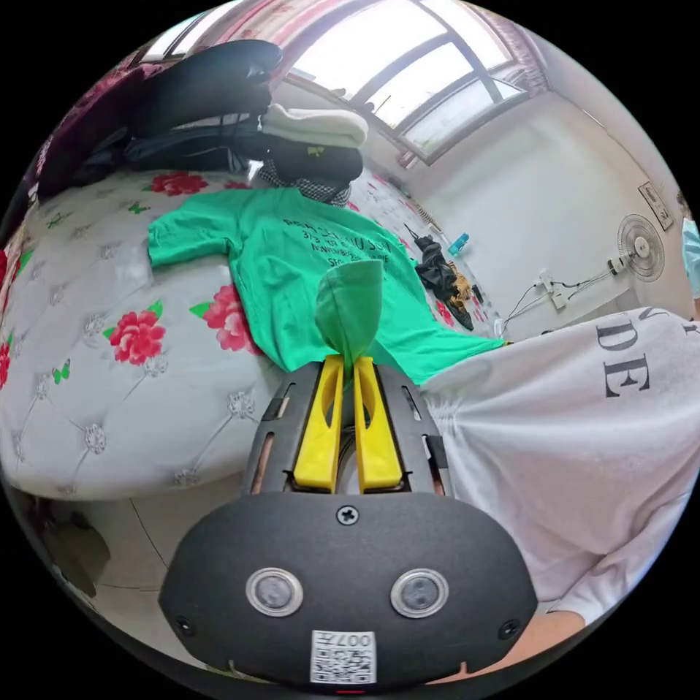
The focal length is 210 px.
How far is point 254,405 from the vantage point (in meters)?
0.255

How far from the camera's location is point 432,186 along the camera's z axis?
1.784m

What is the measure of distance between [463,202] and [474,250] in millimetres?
539

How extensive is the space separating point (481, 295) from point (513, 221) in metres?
0.813

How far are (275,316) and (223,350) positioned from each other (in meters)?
0.096

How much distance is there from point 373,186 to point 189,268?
5.062 ft

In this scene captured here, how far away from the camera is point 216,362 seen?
0.250 meters

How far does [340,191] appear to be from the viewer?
0.572 metres

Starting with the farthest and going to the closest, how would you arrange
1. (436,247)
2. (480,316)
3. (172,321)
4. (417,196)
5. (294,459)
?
1. (417,196)
2. (480,316)
3. (436,247)
4. (172,321)
5. (294,459)

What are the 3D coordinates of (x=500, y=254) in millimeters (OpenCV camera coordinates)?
(1408, -913, 1517)

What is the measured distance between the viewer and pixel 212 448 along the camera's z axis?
203 millimetres

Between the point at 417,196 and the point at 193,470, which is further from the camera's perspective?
the point at 417,196

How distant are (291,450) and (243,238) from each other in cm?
43.2

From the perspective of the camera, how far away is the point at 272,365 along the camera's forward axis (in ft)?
0.980

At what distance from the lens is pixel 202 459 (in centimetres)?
19.1

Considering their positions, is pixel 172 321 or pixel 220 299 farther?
pixel 220 299

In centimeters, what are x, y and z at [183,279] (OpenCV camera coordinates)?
(-27.2, -11.7, 26.0)

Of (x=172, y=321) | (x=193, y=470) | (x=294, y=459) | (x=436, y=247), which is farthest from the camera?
(x=436, y=247)

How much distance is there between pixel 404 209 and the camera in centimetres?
148.6

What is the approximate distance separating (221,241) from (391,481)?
1.423 feet

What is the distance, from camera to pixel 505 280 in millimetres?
1549

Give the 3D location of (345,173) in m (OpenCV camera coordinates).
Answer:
(-0.015, -0.570, 0.525)

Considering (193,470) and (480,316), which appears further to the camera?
(480,316)
